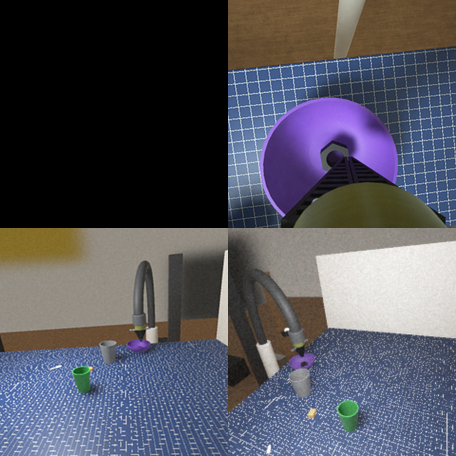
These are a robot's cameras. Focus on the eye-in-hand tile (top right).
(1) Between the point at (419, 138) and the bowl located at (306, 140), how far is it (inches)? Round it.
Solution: My estimate is 6 inches.
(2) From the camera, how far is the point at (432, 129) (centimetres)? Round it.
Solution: Looks like 19 centimetres.
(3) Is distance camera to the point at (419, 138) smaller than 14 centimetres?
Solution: no
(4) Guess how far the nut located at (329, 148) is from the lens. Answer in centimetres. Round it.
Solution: The nut located at (329, 148) sits about 16 centimetres away.
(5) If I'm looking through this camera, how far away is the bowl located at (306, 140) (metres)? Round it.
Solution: Roughly 0.17 metres.
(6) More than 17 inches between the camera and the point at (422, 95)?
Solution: no
